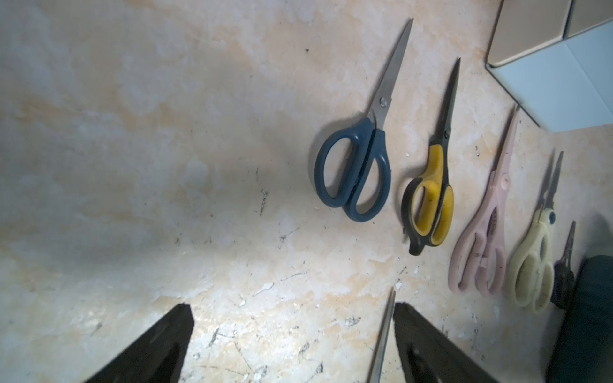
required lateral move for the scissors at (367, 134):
Right
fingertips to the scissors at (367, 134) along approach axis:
0.098 m
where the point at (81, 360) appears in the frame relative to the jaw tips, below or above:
Below
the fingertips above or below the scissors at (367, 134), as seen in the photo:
Below
